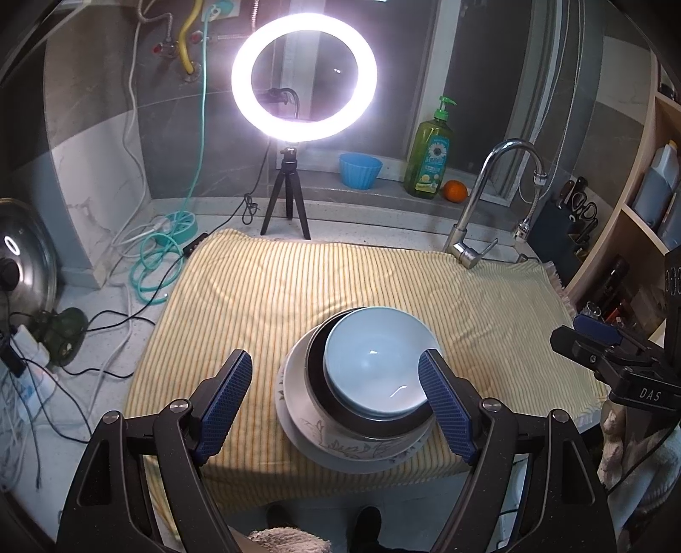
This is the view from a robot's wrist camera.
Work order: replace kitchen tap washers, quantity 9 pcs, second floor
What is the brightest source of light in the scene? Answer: A glowing ring light
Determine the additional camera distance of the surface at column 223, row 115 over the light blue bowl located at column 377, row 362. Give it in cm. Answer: 23.6 cm
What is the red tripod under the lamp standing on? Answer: The tripod is black, not red; it stands on the counter.
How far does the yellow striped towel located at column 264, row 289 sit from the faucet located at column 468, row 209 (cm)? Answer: 43.7 cm
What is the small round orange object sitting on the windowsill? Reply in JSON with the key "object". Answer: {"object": "orange fruit"}
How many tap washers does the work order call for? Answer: The work order calls for 9 pcs of tap washers.
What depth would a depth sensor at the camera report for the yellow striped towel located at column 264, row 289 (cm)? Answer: 42.1 cm
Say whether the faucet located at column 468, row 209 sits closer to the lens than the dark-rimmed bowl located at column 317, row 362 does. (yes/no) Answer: No
